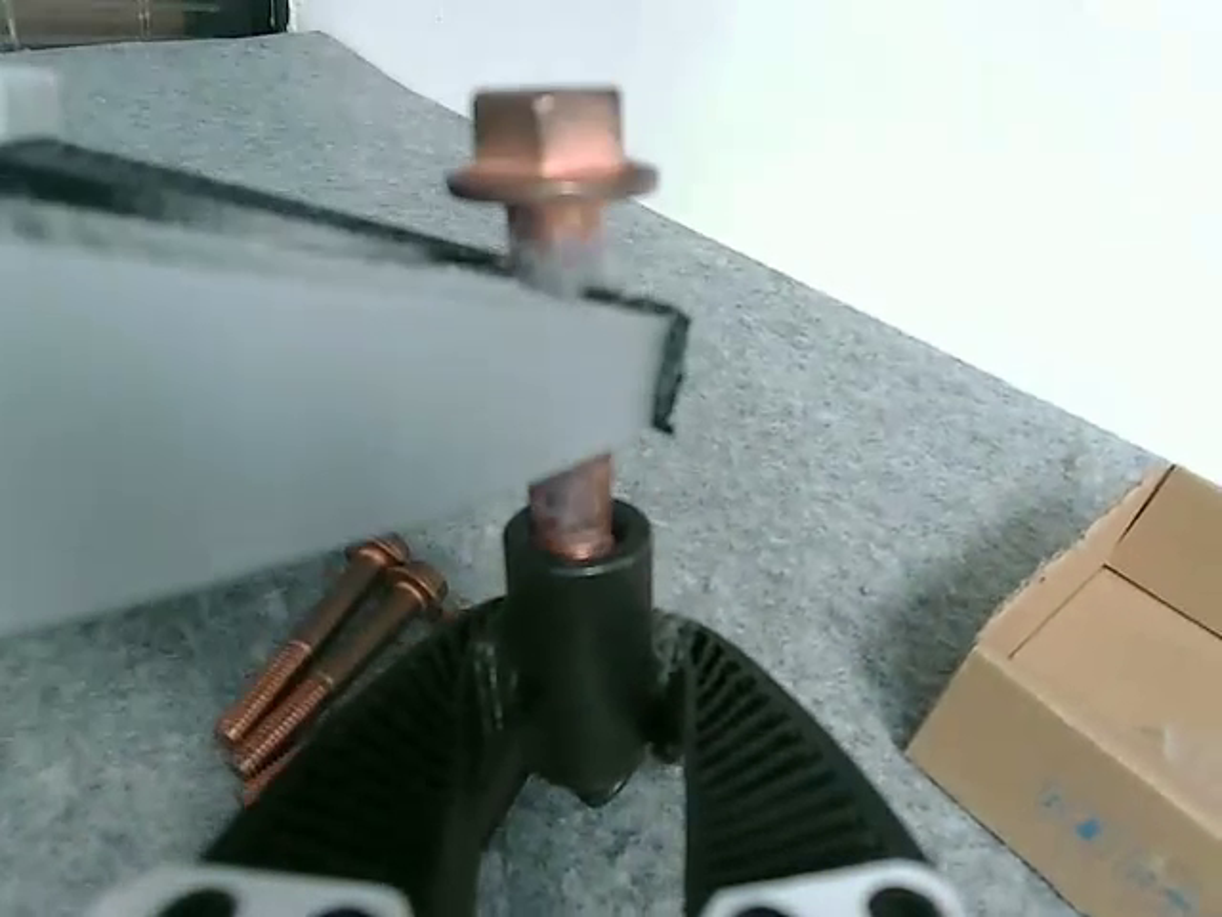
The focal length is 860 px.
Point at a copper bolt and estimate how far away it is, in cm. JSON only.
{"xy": [298, 654], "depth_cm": 23.3}
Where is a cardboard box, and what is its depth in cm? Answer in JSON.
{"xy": [1075, 730], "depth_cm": 20.7}
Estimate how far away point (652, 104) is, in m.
0.533
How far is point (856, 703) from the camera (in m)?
0.265
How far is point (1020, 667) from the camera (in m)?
0.219
